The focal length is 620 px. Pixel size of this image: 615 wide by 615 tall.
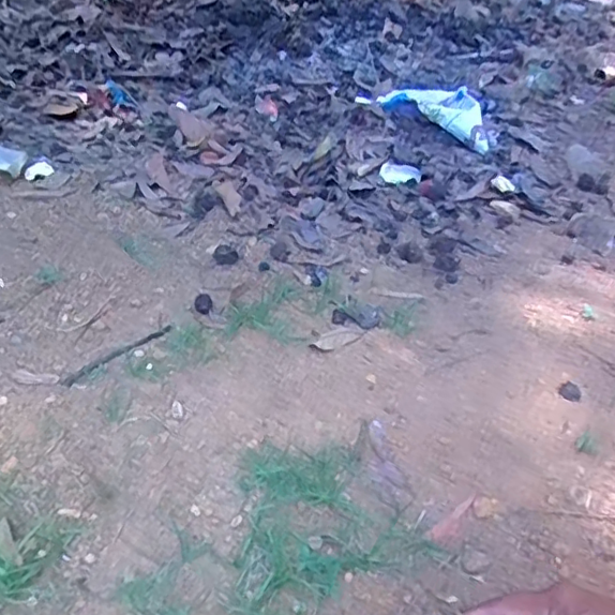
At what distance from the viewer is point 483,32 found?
2157 millimetres

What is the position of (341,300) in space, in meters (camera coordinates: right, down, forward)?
(0.051, -0.011, 0.930)

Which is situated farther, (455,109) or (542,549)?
(455,109)

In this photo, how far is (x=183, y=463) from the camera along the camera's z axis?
0.674 metres

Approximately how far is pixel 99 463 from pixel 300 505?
23.5cm

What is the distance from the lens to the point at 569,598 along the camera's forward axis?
380 millimetres

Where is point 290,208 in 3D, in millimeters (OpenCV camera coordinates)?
(-32, -193, 1198)

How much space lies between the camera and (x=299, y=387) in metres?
0.767

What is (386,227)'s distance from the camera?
3.878ft

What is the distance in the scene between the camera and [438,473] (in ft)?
2.211

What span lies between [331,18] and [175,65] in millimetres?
613

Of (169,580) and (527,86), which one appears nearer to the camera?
(169,580)

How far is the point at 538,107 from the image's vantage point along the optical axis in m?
1.643

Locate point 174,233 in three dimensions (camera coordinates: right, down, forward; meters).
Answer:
(-0.237, -0.133, 1.096)

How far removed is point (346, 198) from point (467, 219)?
242 mm

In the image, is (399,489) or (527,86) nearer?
(399,489)

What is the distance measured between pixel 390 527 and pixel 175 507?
22.1 centimetres

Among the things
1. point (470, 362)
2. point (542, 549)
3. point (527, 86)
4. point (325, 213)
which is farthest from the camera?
point (527, 86)

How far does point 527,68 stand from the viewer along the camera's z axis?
1.819 m

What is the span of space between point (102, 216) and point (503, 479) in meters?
0.806

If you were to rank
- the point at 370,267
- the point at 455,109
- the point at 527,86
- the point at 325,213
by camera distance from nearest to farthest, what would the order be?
the point at 370,267
the point at 325,213
the point at 455,109
the point at 527,86

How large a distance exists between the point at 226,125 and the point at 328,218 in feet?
1.610

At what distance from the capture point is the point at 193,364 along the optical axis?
2.610ft
